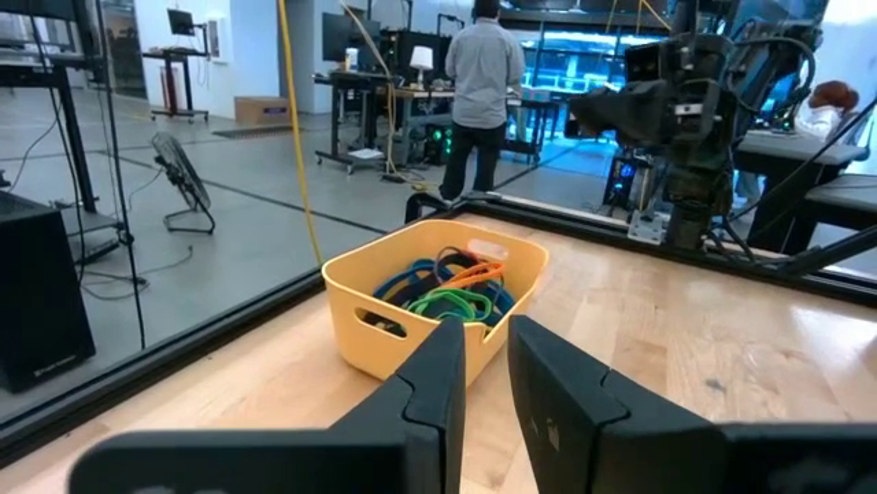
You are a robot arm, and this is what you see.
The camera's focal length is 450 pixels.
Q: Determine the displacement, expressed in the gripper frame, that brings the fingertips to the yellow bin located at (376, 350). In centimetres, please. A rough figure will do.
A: 6 centimeters left; 13 centimeters down; 19 centimeters forward
